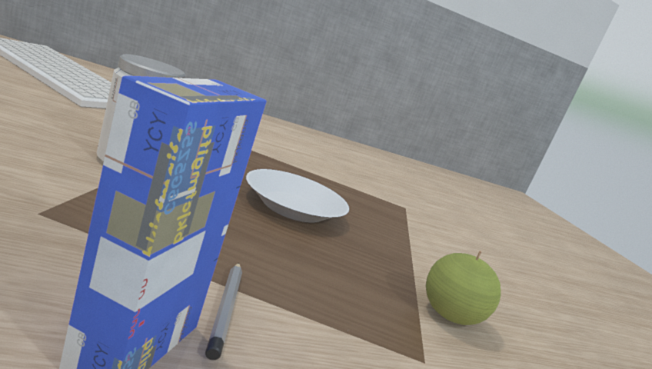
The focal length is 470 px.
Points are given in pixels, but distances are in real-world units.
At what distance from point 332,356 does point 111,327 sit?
0.587 ft

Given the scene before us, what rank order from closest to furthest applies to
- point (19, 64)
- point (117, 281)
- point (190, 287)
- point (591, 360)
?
point (117, 281) < point (190, 287) < point (591, 360) < point (19, 64)

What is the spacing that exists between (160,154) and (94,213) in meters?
0.053

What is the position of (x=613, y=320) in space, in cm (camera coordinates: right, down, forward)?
(40.6, 19.3, 66.2)

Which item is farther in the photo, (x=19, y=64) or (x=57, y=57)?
(x=57, y=57)

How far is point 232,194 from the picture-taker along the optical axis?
308 mm

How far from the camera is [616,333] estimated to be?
24.50 inches

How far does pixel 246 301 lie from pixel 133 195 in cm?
19.4

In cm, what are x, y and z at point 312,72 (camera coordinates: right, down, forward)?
(-3.4, -28.3, 118.5)

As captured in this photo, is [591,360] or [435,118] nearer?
[591,360]

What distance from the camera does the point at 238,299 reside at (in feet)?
1.312

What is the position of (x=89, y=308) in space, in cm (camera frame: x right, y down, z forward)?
(-12.9, 6.8, 25.6)

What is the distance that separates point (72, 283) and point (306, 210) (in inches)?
13.37

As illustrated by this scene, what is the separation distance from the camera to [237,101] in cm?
26.1

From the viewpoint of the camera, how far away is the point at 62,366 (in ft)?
0.887

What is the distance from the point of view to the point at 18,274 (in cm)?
33.6

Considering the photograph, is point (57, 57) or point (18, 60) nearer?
point (18, 60)

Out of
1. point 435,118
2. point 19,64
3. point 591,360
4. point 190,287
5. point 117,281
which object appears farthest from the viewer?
point 435,118

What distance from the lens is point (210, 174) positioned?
10.43 inches

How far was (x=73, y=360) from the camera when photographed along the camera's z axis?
0.267m

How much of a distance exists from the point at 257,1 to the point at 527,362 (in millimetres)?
949

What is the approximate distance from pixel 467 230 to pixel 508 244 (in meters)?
0.079

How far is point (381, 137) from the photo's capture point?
1.286 m
